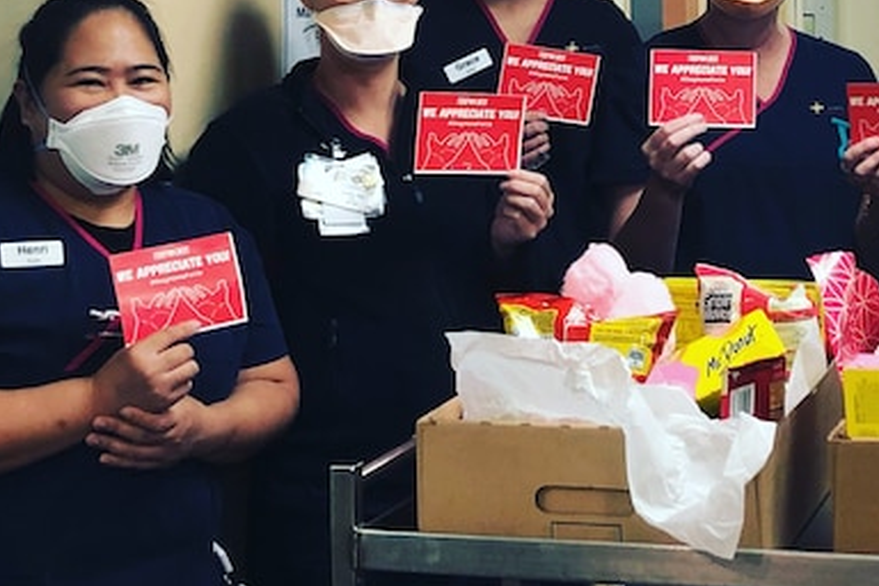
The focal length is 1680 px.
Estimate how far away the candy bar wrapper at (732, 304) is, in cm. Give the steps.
Opposite edges: (698, 298), (770, 298)
Real size ~ 7.9 cm
Size in the image = 770 - 698 = 72 px
Depth = focal length * real size / size in the image = 1680 * 7.9 / 72 = 184.3 cm
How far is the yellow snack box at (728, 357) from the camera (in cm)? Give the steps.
Opposite edges: (694, 391), (784, 342)
Real size ~ 10.0 cm
Size in the image = sqrt((784 - 694)**2 + (391 - 342)**2) = 102 px
Depth = focal length * real size / size in the image = 1680 * 10.0 / 102 = 164.7 cm
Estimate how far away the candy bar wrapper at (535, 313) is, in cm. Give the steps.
Opposite edges: (499, 313), (583, 317)
Real size ~ 9.2 cm
Size in the image = sqrt((583 - 499)**2 + (317 - 313)**2) = 84 px
Depth = focal length * real size / size in the image = 1680 * 9.2 / 84 = 184.0 cm
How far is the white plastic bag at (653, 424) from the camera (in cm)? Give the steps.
Opposite edges: (448, 338), (754, 478)
Real size ~ 31.5 cm
Size in the image = sqrt((754 - 448)**2 + (478 - 338)**2) = 337 px
Depth = focal length * real size / size in the image = 1680 * 31.5 / 337 = 157.0 cm
